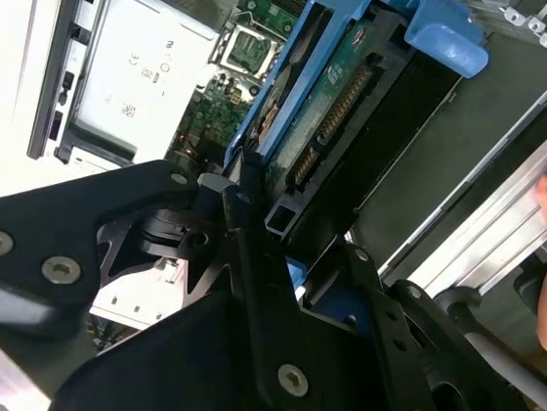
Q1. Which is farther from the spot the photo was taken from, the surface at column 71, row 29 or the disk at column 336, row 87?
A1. The surface at column 71, row 29.

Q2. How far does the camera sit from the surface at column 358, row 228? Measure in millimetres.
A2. 489 mm.

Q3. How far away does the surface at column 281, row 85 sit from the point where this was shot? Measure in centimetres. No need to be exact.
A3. 18 cm.

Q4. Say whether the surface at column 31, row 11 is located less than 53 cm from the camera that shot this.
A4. Yes.

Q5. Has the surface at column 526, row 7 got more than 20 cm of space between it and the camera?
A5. Yes.

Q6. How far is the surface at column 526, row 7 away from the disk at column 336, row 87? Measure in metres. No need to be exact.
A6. 0.40 m.

